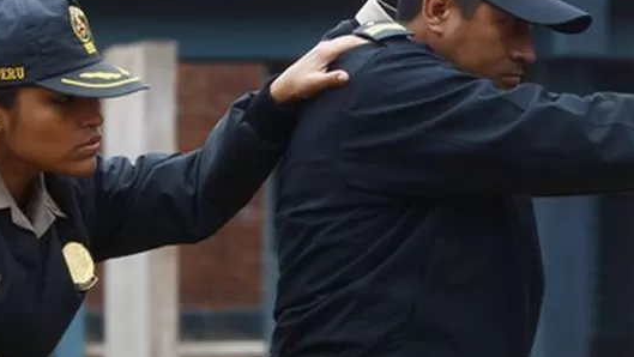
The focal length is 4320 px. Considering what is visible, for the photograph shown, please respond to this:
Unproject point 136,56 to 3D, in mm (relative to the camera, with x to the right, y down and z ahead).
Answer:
(-970, -652, 23201)

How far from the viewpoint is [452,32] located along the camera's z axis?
28.4ft

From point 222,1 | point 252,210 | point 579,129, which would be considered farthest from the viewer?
point 252,210

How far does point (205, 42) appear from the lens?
2983 centimetres

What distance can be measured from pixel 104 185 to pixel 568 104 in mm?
1900

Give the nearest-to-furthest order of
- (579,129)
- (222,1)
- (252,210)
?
(579,129)
(222,1)
(252,210)

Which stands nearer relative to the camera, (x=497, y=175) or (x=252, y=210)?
(x=497, y=175)

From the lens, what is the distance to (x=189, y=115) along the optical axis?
40.3 m

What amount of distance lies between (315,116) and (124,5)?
20.8m

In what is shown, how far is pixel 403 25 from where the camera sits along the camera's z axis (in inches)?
349

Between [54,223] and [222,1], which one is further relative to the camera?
[222,1]

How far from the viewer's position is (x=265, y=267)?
36.5 meters

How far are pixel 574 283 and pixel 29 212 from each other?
2161 cm

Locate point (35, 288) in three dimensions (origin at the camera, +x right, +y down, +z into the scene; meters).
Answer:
(-0.58, 0.23, 8.95)

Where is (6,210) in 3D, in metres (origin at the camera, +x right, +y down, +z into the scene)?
(-0.64, 0.07, 8.90)

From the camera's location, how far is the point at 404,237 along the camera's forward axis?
8443 mm

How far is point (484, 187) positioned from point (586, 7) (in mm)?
21579

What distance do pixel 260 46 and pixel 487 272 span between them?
21.4 m

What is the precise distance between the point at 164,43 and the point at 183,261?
62.1 ft

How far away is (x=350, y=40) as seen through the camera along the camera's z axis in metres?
8.73

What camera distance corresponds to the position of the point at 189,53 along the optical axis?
29.7 m

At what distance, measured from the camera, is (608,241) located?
34586 millimetres
